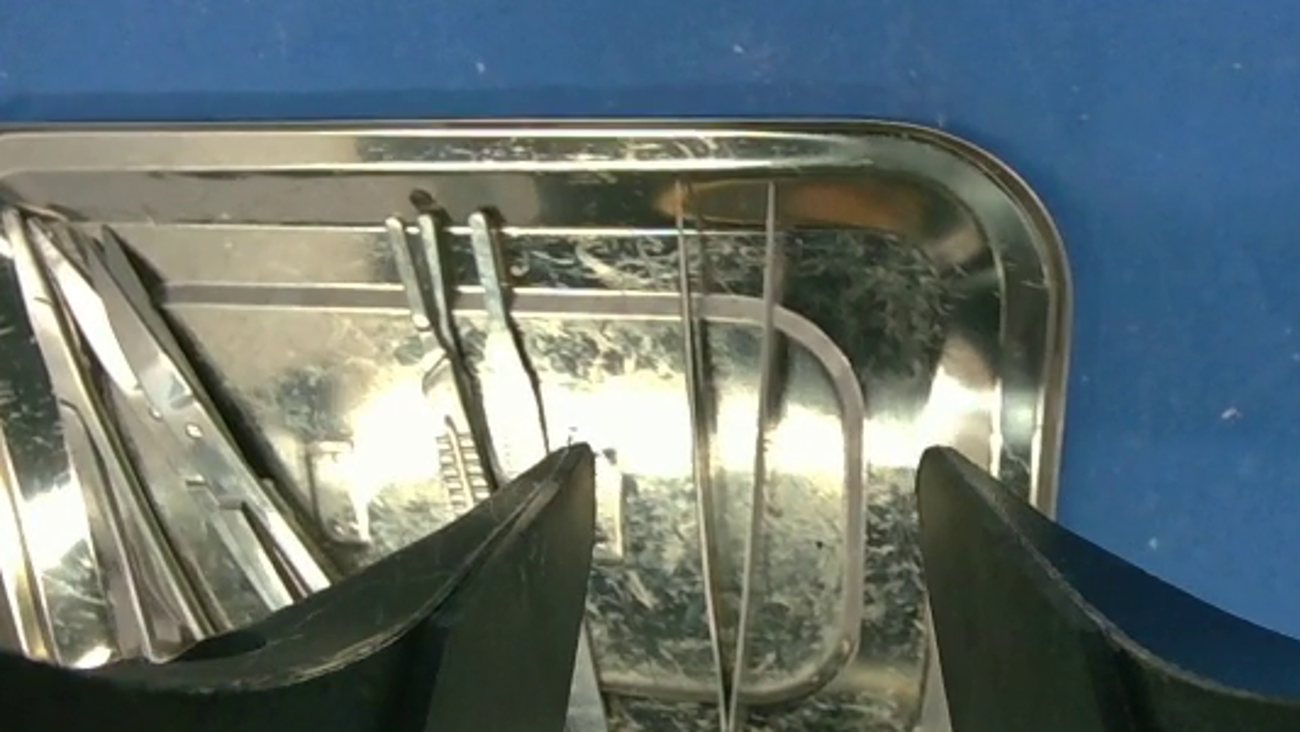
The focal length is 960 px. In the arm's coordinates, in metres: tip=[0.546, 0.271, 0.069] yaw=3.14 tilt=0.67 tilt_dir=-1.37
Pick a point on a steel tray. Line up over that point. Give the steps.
Steel tray: at (908, 325)
Where the gripper would land: (790, 394)
Error right in the image ≈ 0.022 m
Error up in the image ≈ 0.015 m
Image right, in the arm's axes = (cos(yaw), sin(yaw)) = (cos(3.14), sin(3.14)) = (-1.000, 0.002)
Image up, in the arm's axes = (-sin(yaw), cos(yaw)) = (-0.002, -1.000)
Move = error right · image right + error up · image up = 0.022 · (-1.000, 0.002) + 0.015 · (-0.002, -1.000) = (-0.022, -0.015) m
Goal = tip + move = (0.546, 0.271) + (-0.022, -0.015) = (0.524, 0.256) m
Distance to move = √((-0.022)² + (-0.015)²) = 0.027 m
Lined up already (within 0.02 m)? 0.027 ≥ 0.02, so no
